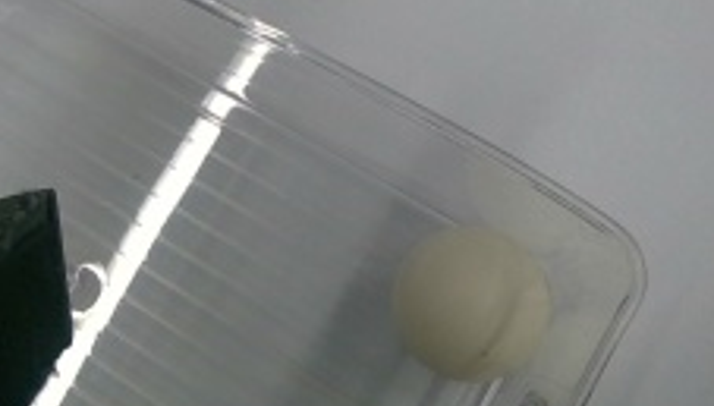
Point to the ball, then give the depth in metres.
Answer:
[470,303], 0.167 metres

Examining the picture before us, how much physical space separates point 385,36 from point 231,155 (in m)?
0.064

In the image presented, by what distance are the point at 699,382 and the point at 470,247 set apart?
0.084 meters

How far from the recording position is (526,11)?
223 mm

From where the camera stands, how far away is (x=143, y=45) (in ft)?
0.749

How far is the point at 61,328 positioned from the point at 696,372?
0.185 m

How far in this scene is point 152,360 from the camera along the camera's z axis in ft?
0.702

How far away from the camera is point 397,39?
0.736 ft

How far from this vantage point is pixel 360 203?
8.54 inches

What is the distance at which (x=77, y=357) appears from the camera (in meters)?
0.215

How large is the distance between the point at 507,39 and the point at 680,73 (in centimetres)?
5.5

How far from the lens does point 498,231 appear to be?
21.3 centimetres

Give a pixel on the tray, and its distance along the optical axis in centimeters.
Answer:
[36, 108], 22.7 centimeters

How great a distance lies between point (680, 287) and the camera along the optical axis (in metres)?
0.208

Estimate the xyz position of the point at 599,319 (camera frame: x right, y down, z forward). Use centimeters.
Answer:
(7.3, 3.5, 20.8)

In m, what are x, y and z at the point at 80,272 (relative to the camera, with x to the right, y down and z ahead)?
(-0.089, 0.022, 0.219)
